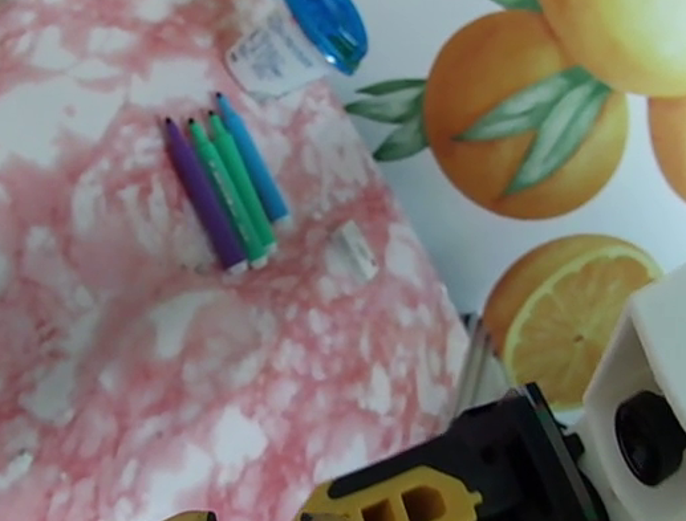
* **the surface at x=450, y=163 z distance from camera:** 0.71 m.
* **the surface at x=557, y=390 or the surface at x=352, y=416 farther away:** The surface at x=557, y=390.
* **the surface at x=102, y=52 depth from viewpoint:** 0.36 m.
